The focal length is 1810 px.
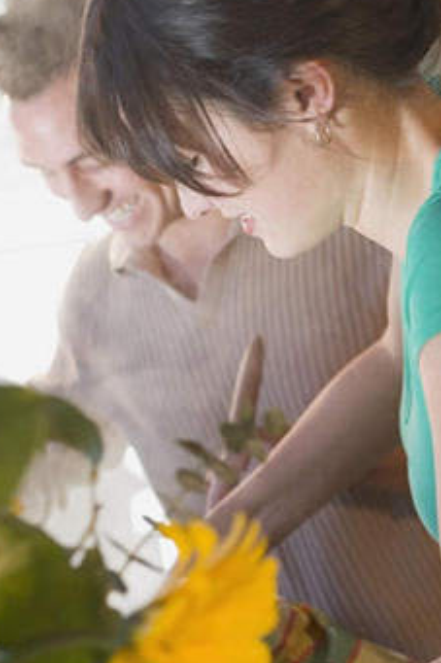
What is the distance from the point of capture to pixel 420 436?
3.40ft

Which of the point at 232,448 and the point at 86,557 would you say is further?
the point at 232,448

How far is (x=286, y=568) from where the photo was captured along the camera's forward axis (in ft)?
5.06

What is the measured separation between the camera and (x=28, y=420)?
1.47 feet

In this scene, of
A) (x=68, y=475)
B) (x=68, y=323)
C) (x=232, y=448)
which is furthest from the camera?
(x=68, y=323)

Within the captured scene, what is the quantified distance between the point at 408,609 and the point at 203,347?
0.32 meters

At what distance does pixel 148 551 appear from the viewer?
2.78 meters

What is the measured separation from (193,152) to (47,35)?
60cm

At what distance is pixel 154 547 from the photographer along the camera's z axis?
108 inches

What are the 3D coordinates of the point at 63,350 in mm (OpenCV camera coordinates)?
(-154, 19, 1778)

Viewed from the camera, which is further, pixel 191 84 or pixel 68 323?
pixel 68 323

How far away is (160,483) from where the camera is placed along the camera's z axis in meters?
1.72

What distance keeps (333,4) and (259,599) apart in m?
0.70

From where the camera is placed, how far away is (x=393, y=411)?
4.69 ft

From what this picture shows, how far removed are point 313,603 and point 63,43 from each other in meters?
0.56

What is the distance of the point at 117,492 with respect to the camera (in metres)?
3.15

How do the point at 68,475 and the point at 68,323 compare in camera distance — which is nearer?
the point at 68,475

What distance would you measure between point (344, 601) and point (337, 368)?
0.68 feet

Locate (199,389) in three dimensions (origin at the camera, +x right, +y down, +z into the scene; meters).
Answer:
(-0.02, 0.05, 1.65)

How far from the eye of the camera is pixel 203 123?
1.08m

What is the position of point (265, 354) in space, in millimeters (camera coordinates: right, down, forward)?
(39, 21, 1593)

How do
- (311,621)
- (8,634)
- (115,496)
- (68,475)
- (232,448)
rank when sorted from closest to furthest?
(8,634) → (311,621) → (232,448) → (68,475) → (115,496)

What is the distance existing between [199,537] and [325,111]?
654 mm
